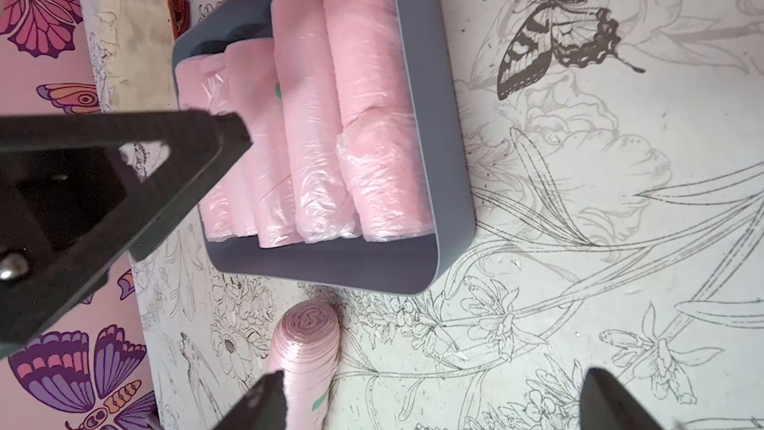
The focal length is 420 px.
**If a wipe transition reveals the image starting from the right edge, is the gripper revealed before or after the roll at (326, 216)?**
before

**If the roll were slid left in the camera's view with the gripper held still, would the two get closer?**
no

